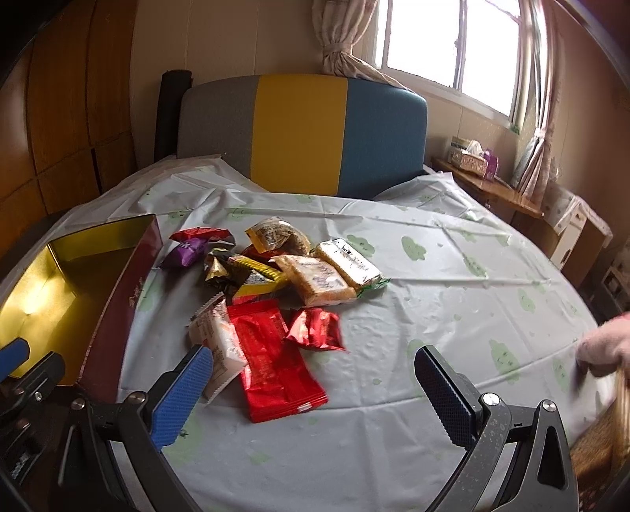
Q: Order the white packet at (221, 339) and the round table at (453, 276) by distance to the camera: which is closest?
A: The white packet.
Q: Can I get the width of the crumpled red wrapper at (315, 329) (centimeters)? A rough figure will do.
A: 4 cm.
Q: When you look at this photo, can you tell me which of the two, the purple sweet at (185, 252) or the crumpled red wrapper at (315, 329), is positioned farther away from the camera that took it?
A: The purple sweet.
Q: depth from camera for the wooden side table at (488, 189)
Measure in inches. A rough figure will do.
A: 31 in.
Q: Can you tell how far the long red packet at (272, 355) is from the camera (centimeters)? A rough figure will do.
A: 19 cm.
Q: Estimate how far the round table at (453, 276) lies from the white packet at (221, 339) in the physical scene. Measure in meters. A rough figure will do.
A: 0.33 m.
